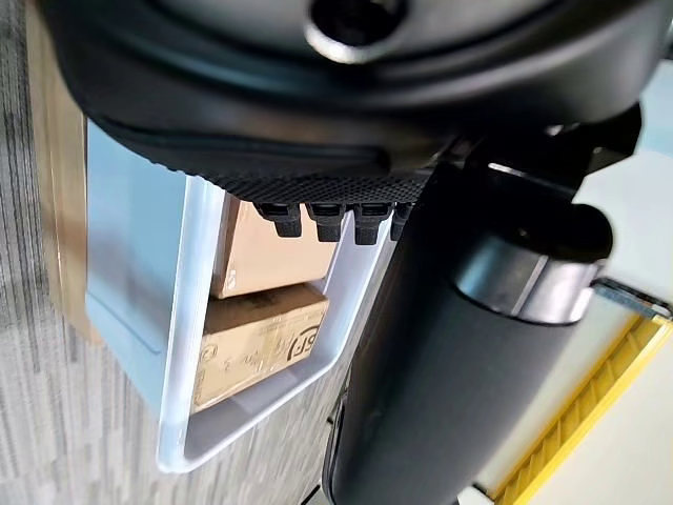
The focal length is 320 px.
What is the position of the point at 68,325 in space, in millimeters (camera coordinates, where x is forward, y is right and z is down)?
(641, -566, 116)

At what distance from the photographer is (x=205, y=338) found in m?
0.397

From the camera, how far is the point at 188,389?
1.133 feet

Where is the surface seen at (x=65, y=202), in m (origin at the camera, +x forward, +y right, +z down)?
(0.455, -0.407, -0.093)

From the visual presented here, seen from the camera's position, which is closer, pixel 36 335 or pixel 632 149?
pixel 632 149

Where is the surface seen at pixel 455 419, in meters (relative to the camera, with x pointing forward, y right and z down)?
(0.062, 0.020, 0.029)

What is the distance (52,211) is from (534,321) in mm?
652

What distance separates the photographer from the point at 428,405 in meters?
0.063

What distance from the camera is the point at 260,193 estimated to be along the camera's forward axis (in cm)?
9.6

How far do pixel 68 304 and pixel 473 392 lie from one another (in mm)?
671

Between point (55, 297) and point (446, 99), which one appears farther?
point (55, 297)

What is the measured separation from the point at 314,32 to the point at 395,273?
0.137 feet

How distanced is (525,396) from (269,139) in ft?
0.213

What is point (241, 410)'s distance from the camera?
512 mm

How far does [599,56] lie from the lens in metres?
0.039

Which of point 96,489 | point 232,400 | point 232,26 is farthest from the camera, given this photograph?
point 96,489

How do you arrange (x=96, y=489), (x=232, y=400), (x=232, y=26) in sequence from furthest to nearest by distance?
(x=96, y=489), (x=232, y=400), (x=232, y=26)

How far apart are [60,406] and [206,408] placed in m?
0.478

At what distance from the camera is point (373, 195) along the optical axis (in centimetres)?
9.2

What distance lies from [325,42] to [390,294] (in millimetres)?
44

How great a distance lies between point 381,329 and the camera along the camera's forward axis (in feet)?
0.218

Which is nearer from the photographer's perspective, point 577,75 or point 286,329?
point 577,75

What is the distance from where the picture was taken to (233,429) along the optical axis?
0.482 meters
